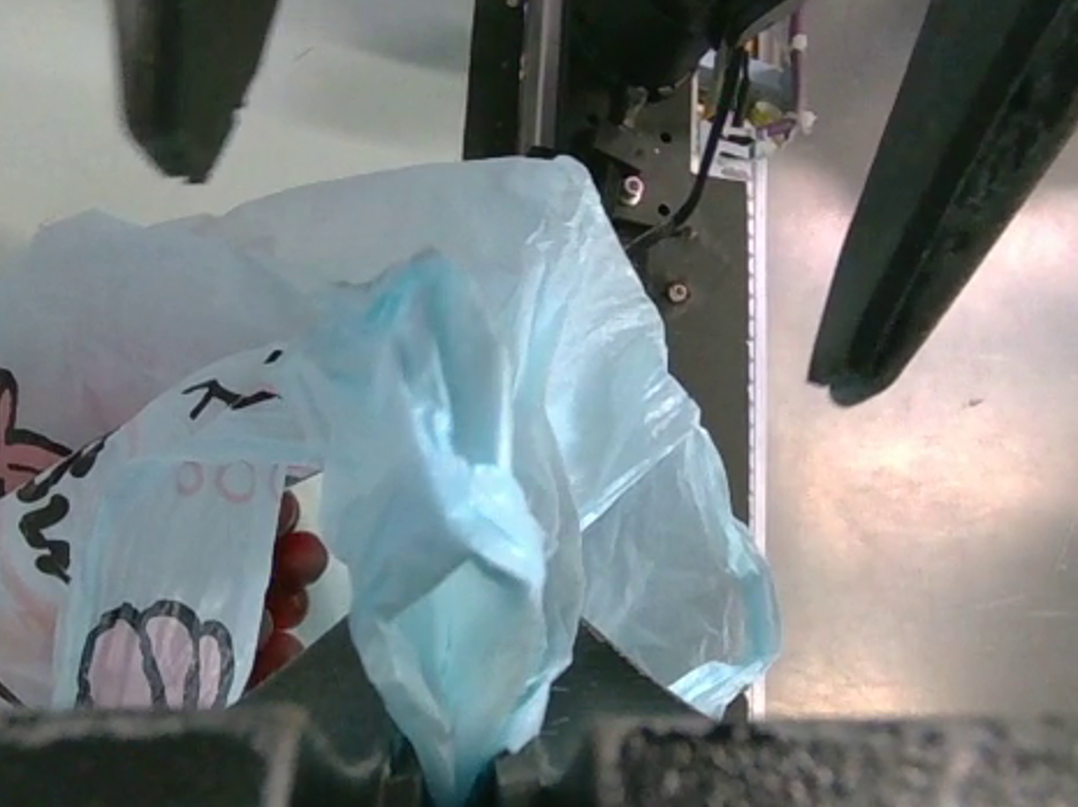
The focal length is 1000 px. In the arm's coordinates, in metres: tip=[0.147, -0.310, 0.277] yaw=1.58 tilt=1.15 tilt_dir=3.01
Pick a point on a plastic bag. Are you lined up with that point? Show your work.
Plastic bag: pixel (128, 541)
Spot straight below the gripper: (274, 624)
Error right in the picture ≈ -0.051 m
Error up in the picture ≈ 0.006 m
Picture right, in the arm's axes = (cos(yaw), sin(yaw)) = (cos(1.58), sin(1.58)) = (-0.009, 1.000)
Picture up, in the arm's axes = (-sin(yaw), cos(yaw)) = (-1.000, -0.009)
Move = error right · picture right + error up · picture up = -0.051 · (-0.009, 1.000) + 0.006 · (-1.000, -0.009) = (-0.006, -0.051) m
New position = tip + move = (0.147, -0.310) + (-0.006, -0.051) = (0.141, -0.361) m
Distance to move = √((-0.006)² + (-0.051)²) = 0.051 m
Lined up (within 0.02 m)? 0.051 ≥ 0.02, so no
